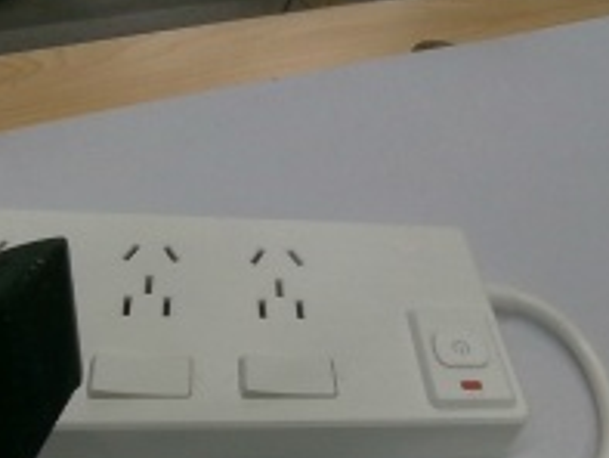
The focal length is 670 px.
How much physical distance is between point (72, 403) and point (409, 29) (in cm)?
37.2

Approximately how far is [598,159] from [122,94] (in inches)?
10.29

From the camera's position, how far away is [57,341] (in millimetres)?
91

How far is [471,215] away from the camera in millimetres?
311

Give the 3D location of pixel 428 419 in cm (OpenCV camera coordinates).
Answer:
(3.7, 5.7, 20.3)

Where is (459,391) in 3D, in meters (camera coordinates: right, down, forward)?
(0.048, 0.050, 0.209)

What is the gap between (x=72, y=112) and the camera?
35.3 centimetres

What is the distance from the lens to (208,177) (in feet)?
0.989

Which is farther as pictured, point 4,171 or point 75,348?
point 4,171

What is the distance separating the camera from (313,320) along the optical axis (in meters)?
0.223

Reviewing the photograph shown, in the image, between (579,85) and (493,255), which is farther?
(579,85)

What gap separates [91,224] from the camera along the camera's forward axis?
237 mm

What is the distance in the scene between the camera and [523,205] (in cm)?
32.2

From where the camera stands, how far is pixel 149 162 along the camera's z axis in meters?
0.303

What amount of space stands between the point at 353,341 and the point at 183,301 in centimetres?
5.7

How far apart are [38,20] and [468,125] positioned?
1430 mm

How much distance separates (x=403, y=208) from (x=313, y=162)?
4.9cm

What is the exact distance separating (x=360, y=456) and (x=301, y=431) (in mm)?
26

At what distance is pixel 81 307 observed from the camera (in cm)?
21.2

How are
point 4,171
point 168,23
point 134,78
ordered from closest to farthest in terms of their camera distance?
point 4,171 → point 134,78 → point 168,23

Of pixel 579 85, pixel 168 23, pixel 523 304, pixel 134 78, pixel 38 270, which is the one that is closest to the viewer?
pixel 38 270

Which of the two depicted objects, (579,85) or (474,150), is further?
(579,85)

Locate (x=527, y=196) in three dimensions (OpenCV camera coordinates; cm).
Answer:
(10.8, -1.6, 32.8)
